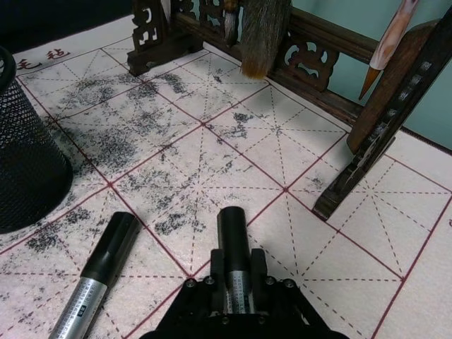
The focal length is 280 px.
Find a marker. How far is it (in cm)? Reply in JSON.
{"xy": [104, 265], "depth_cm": 16.8}
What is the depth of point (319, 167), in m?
0.24
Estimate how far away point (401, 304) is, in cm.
17.5
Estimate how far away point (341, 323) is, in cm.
16.7
